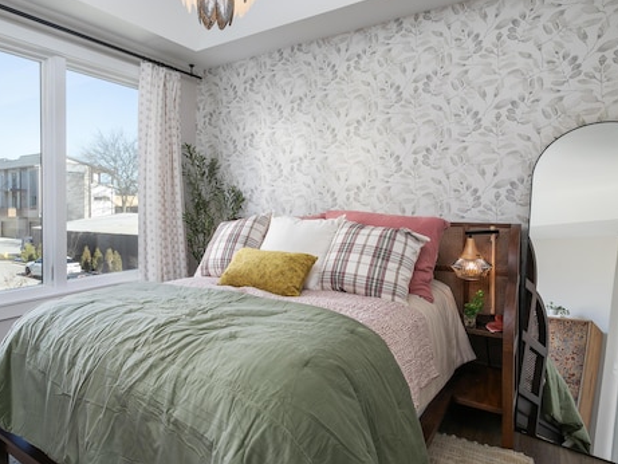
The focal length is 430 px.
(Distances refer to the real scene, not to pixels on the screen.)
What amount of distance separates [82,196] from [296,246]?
5.60ft

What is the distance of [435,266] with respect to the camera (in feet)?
8.51

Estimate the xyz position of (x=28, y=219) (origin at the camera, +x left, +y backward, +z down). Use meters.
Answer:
(1.86, -2.69, -0.08)

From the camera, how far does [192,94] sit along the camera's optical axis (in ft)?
12.4

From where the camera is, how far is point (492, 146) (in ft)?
8.59

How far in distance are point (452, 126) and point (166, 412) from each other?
2315 millimetres

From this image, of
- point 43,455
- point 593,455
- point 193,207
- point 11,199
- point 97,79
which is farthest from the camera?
point 193,207

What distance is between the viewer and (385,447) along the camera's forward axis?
127 cm

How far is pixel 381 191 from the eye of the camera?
299 cm

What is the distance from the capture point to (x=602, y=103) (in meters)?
2.34

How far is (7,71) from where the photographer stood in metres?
2.54

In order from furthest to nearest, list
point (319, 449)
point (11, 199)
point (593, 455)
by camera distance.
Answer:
1. point (11, 199)
2. point (593, 455)
3. point (319, 449)

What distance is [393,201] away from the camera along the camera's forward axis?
9.69 feet

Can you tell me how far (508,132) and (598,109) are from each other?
42cm

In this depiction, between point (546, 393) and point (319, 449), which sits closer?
point (319, 449)

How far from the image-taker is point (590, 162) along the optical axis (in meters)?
2.29

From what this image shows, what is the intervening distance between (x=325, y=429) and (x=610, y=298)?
176 centimetres

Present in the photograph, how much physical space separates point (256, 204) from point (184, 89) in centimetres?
125

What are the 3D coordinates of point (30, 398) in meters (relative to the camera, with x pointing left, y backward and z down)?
(1.04, -1.54, 0.62)

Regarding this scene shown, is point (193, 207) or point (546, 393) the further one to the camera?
point (193, 207)

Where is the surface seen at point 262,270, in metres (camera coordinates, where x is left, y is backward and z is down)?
(0.25, -2.25, 0.20)

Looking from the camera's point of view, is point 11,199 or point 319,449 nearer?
point 319,449

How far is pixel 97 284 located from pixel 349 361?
2452 mm
